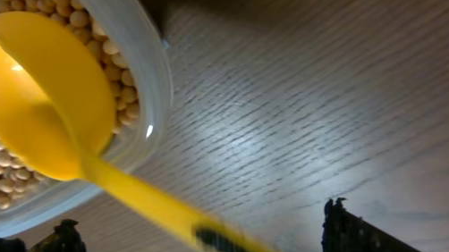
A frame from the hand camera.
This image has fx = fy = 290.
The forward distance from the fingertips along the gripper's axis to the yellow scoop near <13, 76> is 0.050 m.
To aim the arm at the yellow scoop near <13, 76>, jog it 0.077 m left and 0.044 m up.
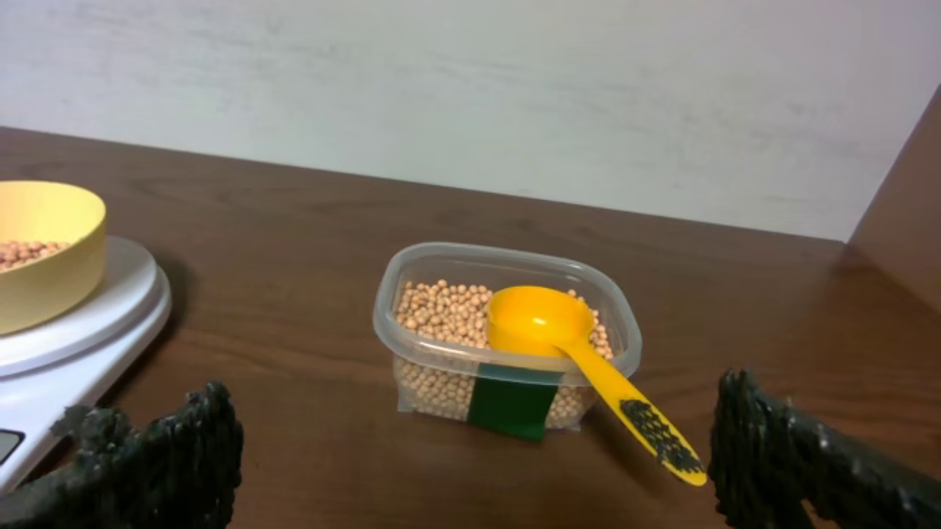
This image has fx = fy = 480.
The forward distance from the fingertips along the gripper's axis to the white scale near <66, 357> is 0.147 m.
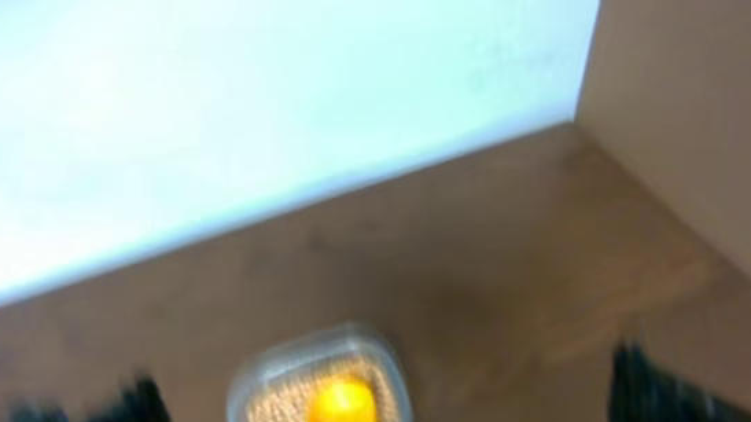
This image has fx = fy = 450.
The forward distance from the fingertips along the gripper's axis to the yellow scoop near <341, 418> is 0.228 m.
